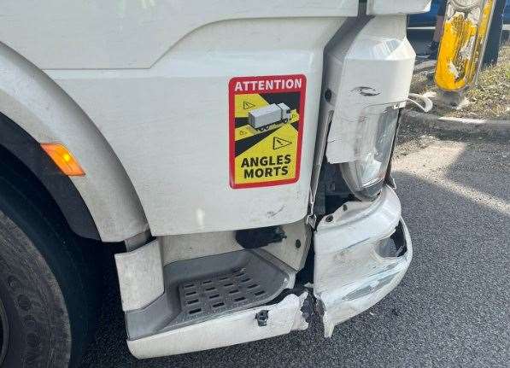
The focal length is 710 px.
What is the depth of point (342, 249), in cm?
167.0
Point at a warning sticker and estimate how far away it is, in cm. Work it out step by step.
Pixel: (266, 130)
Edges: (259, 186), (272, 76)
Span in the image = sqrt((272 - 259)**2 + (186 - 76)**2) = 111 px
Actual span ~ 23.4 cm
Depth = focal length * actual span / span in the image = 710 * 23.4 / 111 = 149.7 cm
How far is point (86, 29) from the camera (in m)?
1.366
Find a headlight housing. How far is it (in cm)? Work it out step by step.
Pixel: (372, 151)
Edges: (359, 198), (385, 105)
Span in the image = sqrt((385 - 359)**2 + (198 - 105)**2) = 97 px
Actual span ~ 22.7 cm
Depth = focal length * actual span / span in the image = 710 * 22.7 / 97 = 166.2 cm
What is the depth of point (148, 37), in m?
1.379
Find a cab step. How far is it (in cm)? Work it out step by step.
Pixel: (211, 290)
Edges: (126, 319), (284, 265)
Span in the image = sqrt((284 - 126)**2 + (319 - 265)**2) = 167 px
Actual span ~ 41.6 cm
Depth = focal length * actual span / span in the image = 710 * 41.6 / 167 = 176.9 cm
